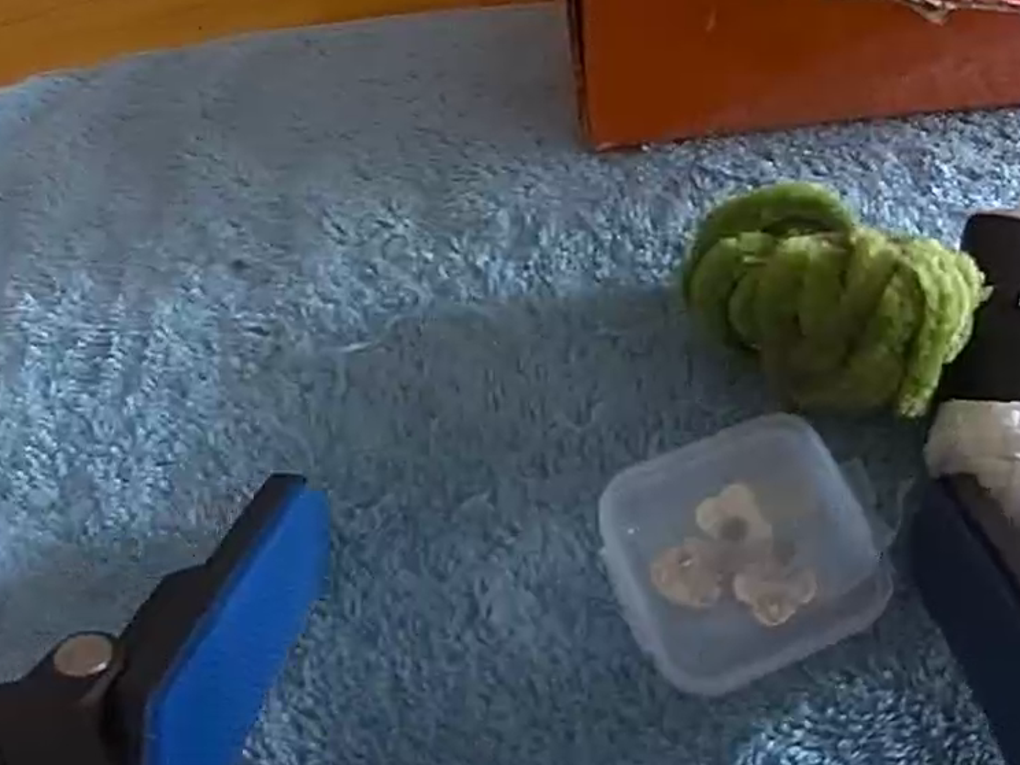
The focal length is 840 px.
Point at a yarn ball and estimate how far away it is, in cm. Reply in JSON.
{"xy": [856, 318], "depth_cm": 11.2}
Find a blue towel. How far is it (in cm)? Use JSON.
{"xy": [48, 318], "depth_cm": 14.7}
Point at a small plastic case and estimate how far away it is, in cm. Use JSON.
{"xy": [741, 547], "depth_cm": 11.7}
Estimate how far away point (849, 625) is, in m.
0.108
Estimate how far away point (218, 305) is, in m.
0.149
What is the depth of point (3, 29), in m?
0.240
